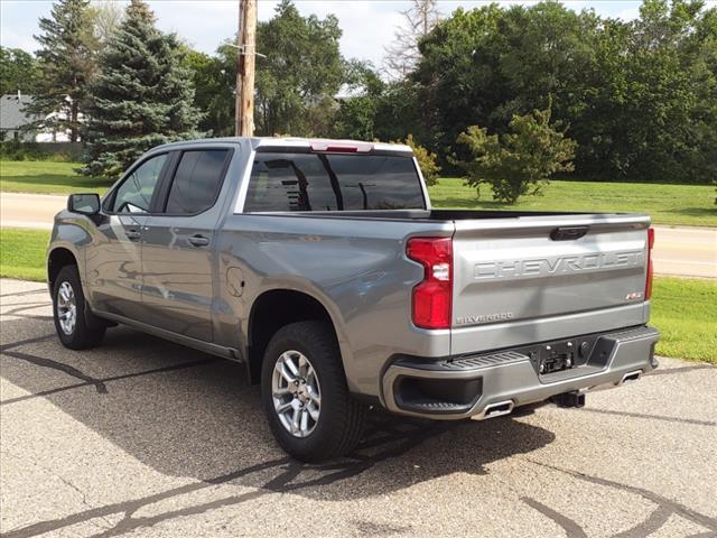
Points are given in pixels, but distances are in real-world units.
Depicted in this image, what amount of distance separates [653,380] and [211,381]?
3.55m

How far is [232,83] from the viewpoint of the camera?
60.7 meters

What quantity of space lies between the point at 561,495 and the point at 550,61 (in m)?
51.8

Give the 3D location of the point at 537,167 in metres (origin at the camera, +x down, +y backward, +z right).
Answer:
(-3.55, -26.48, 6.25)

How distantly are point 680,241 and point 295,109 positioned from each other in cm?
4477

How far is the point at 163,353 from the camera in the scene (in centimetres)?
691

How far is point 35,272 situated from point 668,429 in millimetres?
9638

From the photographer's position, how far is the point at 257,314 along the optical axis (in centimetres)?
471

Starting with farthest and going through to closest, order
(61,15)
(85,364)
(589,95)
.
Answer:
(61,15) → (589,95) → (85,364)

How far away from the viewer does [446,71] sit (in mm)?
54062

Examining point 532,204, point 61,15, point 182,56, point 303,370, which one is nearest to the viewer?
point 303,370

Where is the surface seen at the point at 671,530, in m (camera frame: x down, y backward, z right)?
(1.21, -3.51, 1.45)

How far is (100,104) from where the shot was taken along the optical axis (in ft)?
107

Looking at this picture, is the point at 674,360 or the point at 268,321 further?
the point at 674,360

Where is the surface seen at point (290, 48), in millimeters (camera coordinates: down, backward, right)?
(-17716, -60938, -5455)

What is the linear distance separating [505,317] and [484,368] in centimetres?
32

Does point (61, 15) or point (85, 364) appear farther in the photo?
point (61, 15)

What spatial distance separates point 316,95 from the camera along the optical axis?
6247 cm

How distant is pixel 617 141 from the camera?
4881 cm

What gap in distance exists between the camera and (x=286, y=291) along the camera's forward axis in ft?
14.8

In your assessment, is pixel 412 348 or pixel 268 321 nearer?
pixel 412 348

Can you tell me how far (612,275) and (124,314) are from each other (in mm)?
3851

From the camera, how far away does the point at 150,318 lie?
19.0 feet
